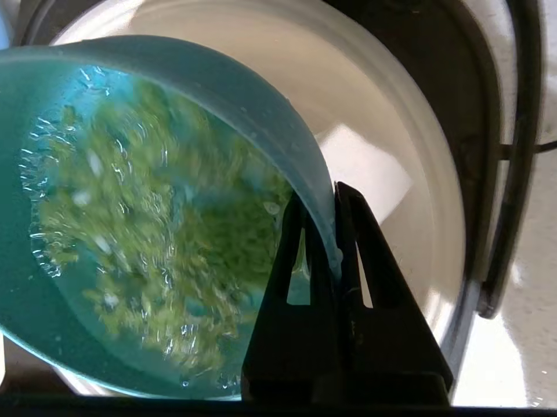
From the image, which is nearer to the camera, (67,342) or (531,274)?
(67,342)

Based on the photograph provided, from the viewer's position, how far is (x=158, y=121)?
13.4 centimetres

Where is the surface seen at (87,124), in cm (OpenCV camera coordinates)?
(-6.9, -3.0, 13.6)

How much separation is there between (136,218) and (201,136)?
0.04m

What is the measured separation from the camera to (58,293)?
0.520ft

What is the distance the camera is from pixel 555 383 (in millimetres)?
293

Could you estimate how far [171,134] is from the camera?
0.14 meters

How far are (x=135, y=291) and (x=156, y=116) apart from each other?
74mm

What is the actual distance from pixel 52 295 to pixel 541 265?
33.1cm

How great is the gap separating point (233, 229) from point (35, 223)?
7.9cm

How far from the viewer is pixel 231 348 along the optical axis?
0.15 metres

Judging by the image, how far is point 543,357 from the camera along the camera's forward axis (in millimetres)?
293

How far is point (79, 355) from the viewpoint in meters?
0.15

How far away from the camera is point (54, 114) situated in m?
0.13

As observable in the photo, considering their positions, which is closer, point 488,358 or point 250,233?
point 250,233

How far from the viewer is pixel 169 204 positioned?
148mm

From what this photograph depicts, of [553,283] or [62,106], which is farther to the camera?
[553,283]

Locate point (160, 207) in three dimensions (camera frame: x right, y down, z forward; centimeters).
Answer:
(-4.6, 0.0, 14.8)

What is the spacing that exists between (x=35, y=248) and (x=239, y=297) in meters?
0.09

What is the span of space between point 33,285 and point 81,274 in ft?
0.06

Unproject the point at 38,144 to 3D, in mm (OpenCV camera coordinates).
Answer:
(-86, -23, 136)
